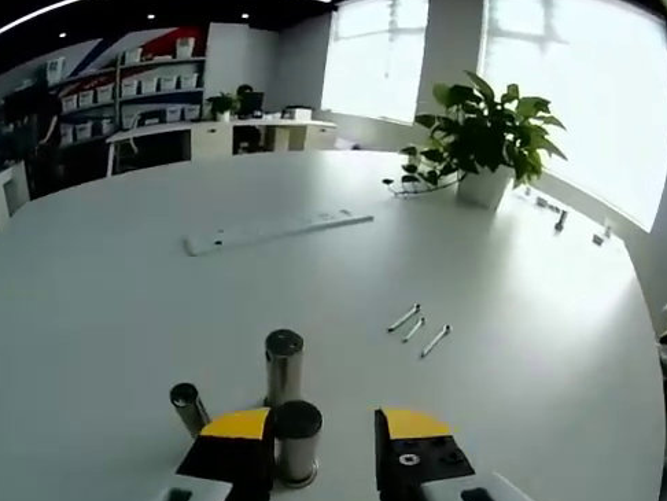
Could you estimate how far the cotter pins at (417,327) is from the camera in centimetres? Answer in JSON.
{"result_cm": 25.4}
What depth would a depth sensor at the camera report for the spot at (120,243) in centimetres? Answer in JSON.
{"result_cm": 32.2}
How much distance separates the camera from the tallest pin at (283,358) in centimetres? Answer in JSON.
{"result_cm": 12.9}
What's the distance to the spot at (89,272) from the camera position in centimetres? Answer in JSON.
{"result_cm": 25.6}
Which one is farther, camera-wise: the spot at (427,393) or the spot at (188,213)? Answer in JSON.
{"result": "spot at (188,213)"}
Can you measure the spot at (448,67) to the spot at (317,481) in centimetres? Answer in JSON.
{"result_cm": 303.0}
